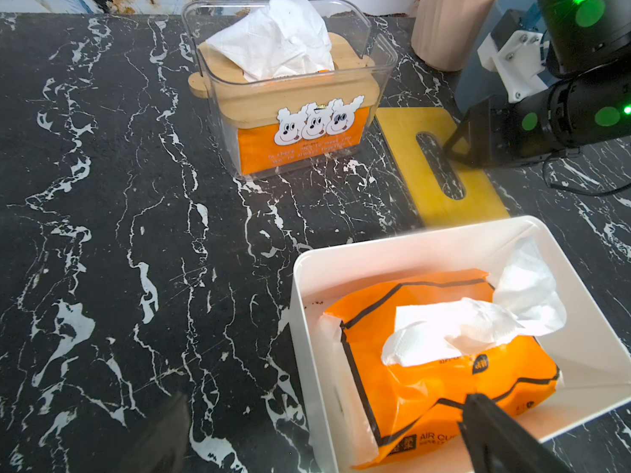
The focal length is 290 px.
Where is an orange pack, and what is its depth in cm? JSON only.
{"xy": [413, 399], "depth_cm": 15.0}
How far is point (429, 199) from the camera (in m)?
0.344
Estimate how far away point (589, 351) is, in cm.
20.9
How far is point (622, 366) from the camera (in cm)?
19.1
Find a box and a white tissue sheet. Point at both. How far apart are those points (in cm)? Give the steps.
Box: pixel (286, 121), depth ≈ 26.2 cm
White tissue sheet: pixel (277, 43), depth ≈ 25.0 cm
Offset in the image plane ≈ 6.0 cm
Depth offset = 26.2 − 25.0 = 1.2 cm
Distance = √(offset in the image plane² + depth offset²) = √(6.0² + 1.2²) = 6.1 cm
